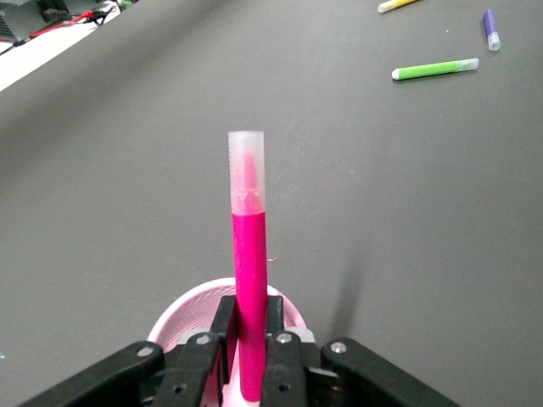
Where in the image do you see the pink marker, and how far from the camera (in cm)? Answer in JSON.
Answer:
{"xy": [249, 280], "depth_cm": 14.9}

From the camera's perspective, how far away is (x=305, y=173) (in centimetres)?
38.4

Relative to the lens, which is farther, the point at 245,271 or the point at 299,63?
the point at 299,63

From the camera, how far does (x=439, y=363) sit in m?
0.25

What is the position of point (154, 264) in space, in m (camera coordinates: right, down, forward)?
(-0.117, 0.057, 0.320)

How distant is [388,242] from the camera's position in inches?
12.57

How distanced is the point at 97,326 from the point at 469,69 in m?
0.59

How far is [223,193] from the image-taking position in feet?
1.22

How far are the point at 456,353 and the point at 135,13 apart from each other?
84.4cm

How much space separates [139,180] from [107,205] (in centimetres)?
4.7

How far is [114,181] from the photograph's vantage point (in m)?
0.40

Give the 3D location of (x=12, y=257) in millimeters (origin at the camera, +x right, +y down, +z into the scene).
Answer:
(-270, 52, 335)

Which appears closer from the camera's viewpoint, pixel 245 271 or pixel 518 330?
pixel 245 271

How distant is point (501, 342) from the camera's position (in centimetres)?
25.6

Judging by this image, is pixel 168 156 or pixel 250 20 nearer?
pixel 168 156

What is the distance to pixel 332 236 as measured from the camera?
327mm

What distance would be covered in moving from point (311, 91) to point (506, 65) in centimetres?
30.0

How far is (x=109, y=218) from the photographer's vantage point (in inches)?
14.17
